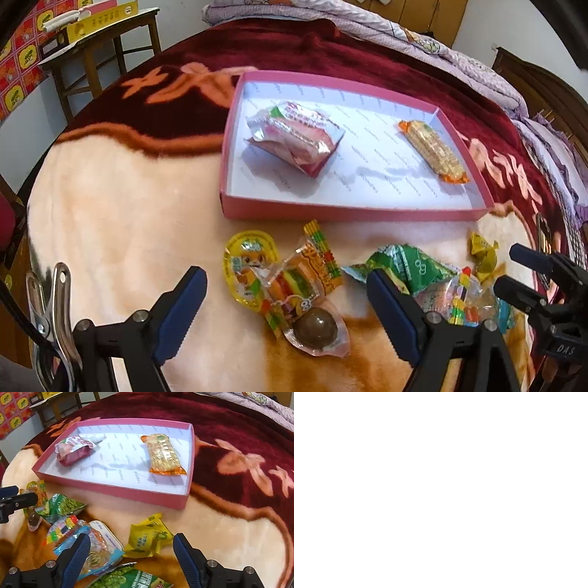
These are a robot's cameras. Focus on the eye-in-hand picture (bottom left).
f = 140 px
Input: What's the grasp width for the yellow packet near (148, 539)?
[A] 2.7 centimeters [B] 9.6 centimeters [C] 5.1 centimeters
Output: [C]
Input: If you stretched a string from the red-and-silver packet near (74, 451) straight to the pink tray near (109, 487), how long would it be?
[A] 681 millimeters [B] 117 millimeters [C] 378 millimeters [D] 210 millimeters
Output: [B]
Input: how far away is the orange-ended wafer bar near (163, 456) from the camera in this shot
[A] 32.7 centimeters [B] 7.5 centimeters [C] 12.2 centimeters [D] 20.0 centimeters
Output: [D]
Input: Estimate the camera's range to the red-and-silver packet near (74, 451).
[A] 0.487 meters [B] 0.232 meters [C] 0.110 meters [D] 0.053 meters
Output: [B]
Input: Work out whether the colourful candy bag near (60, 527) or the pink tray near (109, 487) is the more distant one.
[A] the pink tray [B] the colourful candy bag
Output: [A]
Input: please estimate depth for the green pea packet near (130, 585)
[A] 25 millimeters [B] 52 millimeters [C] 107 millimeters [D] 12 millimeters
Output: [C]
